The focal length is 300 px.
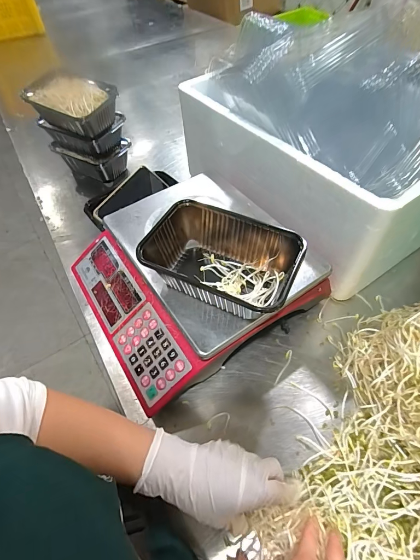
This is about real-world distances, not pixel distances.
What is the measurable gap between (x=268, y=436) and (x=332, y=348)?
0.528 ft

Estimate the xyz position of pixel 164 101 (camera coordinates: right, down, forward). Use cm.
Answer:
(-15.3, -59.7, 101.7)

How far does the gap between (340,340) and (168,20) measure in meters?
1.757

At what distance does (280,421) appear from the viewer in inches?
15.76

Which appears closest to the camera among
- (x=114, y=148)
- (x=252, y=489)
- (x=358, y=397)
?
(x=252, y=489)

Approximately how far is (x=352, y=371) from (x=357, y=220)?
210 millimetres

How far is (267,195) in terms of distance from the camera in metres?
0.526

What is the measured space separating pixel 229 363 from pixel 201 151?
45.5cm

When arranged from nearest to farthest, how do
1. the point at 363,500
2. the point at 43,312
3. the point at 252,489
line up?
the point at 252,489
the point at 363,500
the point at 43,312

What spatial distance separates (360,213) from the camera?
1.227 feet

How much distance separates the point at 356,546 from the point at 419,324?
0.889 feet

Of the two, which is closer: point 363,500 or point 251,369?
point 363,500

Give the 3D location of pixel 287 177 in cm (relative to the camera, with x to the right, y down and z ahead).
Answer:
(11.5, -15.3, 45.3)

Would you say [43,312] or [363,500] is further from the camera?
[43,312]

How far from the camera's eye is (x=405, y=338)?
0.410 meters

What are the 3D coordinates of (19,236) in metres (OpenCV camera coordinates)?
(-1.246, -0.285, 1.993)

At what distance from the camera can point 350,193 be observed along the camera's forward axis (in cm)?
37.0

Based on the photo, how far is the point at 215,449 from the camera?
0.318 metres

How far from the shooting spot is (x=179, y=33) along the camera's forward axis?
1.393 meters

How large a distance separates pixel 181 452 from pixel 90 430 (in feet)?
0.310

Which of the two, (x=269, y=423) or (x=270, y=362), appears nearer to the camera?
(x=269, y=423)

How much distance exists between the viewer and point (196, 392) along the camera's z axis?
16.92 inches

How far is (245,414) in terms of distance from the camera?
40.9 cm
